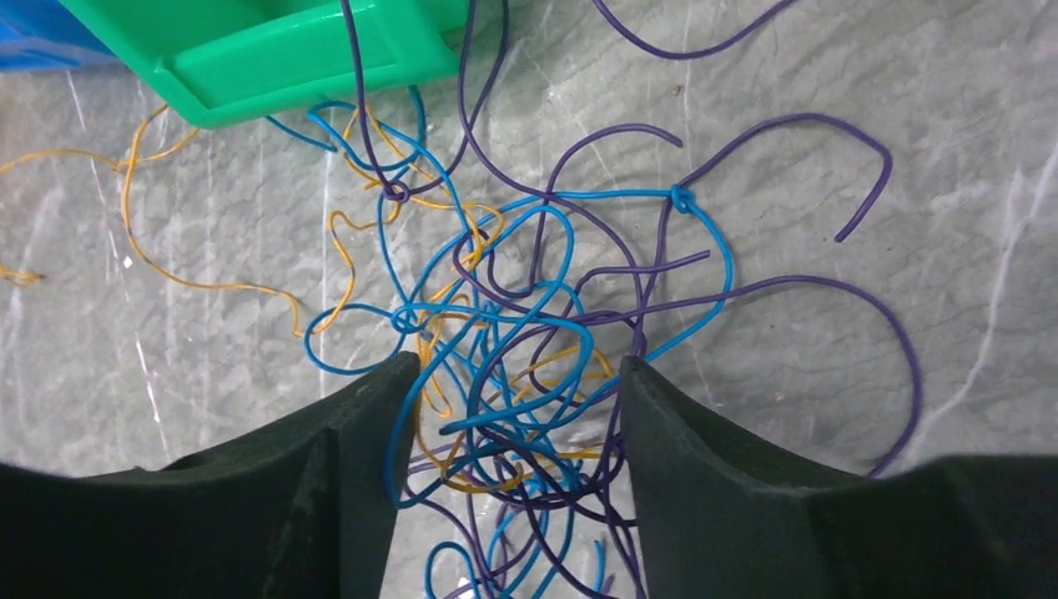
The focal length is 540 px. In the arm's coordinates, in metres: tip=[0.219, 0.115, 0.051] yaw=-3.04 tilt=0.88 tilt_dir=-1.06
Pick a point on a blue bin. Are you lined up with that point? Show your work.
Blue bin: pixel (45, 40)
Where the gripper would land if lowered straight down: (575, 342)
Offset right in the image ≈ -0.196 m
Offset up in the image ≈ 0.111 m
Image right, in the arm's axes = (cos(yaw), sin(yaw)) = (cos(-3.04), sin(-3.04)) = (-0.995, -0.101)
Image up, in the arm's axes = (-sin(yaw), cos(yaw)) = (0.101, -0.995)
Move = offset right × image right + offset up × image up = -0.196 × (-0.995, -0.101) + 0.111 × (0.101, -0.995) = (0.206, -0.091) m
New position = tip + move = (0.219, 0.115) + (0.206, -0.091) = (0.425, 0.024) m
Length of the move = √(0.206² + (-0.091)²) = 0.225 m
Lined up (within 0.02 m)? 0.225 ≥ 0.02, so no
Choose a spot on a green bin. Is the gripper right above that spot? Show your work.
Green bin: pixel (240, 59)
Where the gripper would land if lowered straight down: (575, 342)
Offset right in the image ≈ -0.103 m
Offset up in the image ≈ 0.096 m
Image right, in the arm's axes = (cos(yaw), sin(yaw)) = (cos(-3.04), sin(-3.04)) = (-0.995, -0.101)
Image up, in the arm's axes = (-sin(yaw), cos(yaw)) = (0.101, -0.995)
Move = offset right × image right + offset up × image up = -0.103 × (-0.995, -0.101) + 0.096 × (0.101, -0.995) = (0.112, -0.085) m
New position = tip + move = (0.219, 0.115) + (0.112, -0.085) = (0.331, 0.030) m
Length of the move = √(0.112² + (-0.085)²) = 0.141 m
Lined up (within 0.02 m)? 0.141 ≥ 0.02, so no
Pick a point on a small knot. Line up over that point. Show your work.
Small knot: pixel (681, 196)
Where the gripper would land if lowered straight down: (575, 342)
Offset right in the image ≈ 0.035 m
Offset up in the image ≈ 0.049 m
Image right, in the arm's axes = (cos(yaw), sin(yaw)) = (cos(-3.04), sin(-3.04)) = (-0.995, -0.101)
Image up, in the arm's axes = (-sin(yaw), cos(yaw)) = (0.101, -0.995)
Move = offset right × image right + offset up × image up = 0.035 × (-0.995, -0.101) + 0.049 × (0.101, -0.995) = (-0.030, -0.052) m
New position = tip + move = (0.219, 0.115) + (-0.030, -0.052) = (0.189, 0.063) m
Length of the move = √((-0.030)² + (-0.052)²) = 0.060 m
Lined up before moving (within 0.02 m)? 0.060 ≥ 0.02, so no
